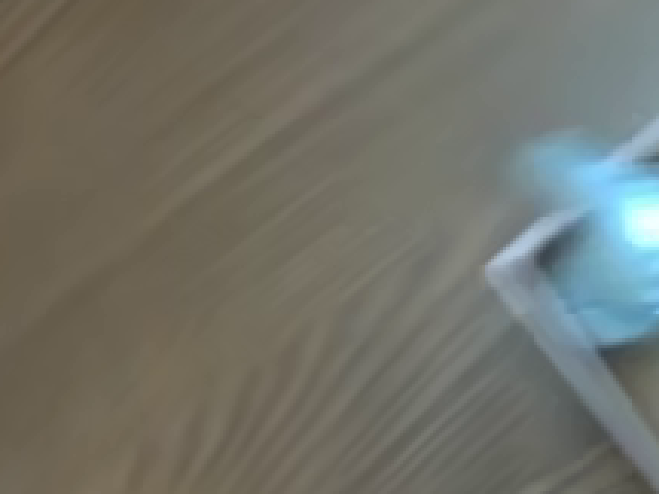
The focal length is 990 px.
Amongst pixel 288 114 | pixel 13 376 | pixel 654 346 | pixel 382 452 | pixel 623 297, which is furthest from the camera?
pixel 13 376

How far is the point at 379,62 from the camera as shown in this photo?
49.0 centimetres

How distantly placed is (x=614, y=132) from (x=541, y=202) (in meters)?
0.05

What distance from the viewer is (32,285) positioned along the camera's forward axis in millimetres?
544

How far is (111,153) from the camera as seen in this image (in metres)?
0.54

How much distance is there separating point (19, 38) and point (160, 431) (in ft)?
0.73

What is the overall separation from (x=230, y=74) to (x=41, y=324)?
6.25 inches

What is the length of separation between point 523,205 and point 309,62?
130 mm

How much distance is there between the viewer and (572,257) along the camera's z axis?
0.34 m

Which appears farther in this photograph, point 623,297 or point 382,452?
point 382,452

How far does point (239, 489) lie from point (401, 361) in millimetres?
101

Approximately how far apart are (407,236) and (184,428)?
0.473 feet

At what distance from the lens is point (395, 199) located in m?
0.48

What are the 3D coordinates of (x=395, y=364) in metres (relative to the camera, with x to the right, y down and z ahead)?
(0.032, 0.055, 0.469)

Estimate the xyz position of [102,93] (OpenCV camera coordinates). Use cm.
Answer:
(-11.2, -7.8, 54.3)

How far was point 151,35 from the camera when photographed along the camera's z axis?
53.7cm

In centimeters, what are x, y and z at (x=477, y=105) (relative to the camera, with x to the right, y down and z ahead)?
(7.1, -6.7, 46.9)

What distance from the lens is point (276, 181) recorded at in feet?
1.65

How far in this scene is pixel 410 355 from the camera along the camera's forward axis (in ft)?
1.53

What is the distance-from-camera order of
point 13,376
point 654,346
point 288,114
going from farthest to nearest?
point 13,376 → point 288,114 → point 654,346

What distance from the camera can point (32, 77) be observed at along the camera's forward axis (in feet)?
1.83

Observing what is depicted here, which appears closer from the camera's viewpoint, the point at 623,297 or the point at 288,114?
the point at 623,297

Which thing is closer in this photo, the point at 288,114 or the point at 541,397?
the point at 541,397
